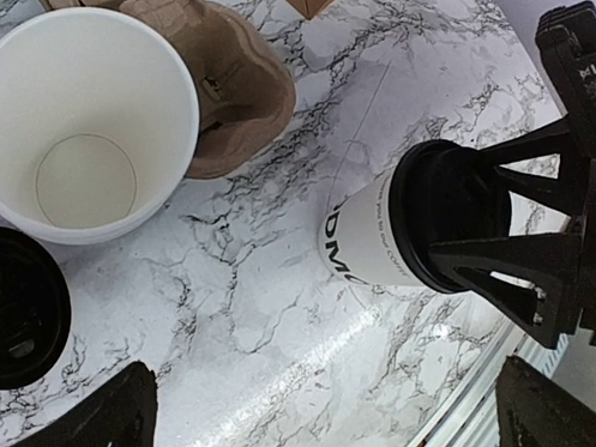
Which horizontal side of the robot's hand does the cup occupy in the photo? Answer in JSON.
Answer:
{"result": "left"}
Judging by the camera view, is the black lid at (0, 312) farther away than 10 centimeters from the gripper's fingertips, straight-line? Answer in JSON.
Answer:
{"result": true}
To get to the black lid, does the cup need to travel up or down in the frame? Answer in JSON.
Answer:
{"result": "down"}
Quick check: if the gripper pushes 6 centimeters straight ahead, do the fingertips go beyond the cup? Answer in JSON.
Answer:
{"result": false}
